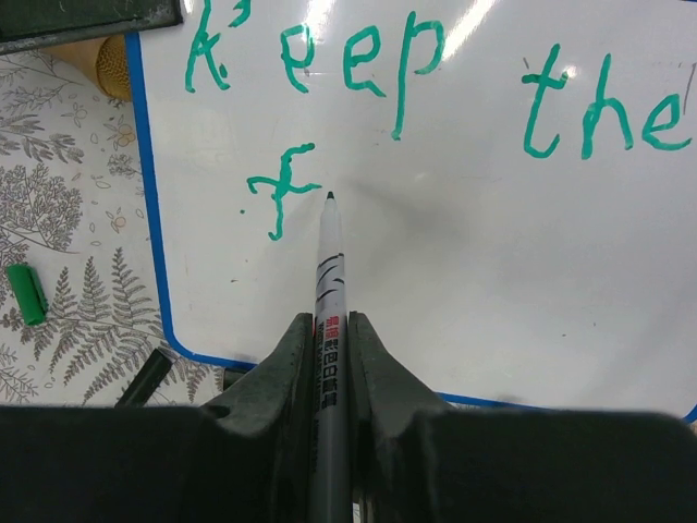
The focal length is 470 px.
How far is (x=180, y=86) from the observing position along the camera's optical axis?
0.193 metres

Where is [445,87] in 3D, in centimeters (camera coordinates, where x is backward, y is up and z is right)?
(-18.1, 6.6, 3.7)

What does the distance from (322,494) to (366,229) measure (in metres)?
0.140

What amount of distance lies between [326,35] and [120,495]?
17.7 centimetres

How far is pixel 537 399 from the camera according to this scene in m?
0.267

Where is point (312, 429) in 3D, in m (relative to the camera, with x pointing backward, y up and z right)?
(-0.101, -0.036, -0.008)

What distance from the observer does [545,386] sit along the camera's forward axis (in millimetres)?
261

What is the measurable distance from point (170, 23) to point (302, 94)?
56mm

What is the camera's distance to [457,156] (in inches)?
7.70

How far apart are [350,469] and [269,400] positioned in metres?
0.027

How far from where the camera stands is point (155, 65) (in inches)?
7.48

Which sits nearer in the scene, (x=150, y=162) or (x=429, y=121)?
(x=429, y=121)

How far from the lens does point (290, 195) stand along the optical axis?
0.212m

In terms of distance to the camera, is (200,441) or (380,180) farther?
(380,180)

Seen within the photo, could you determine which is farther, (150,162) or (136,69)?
(150,162)

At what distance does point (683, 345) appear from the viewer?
239 mm

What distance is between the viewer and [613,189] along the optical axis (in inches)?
7.87
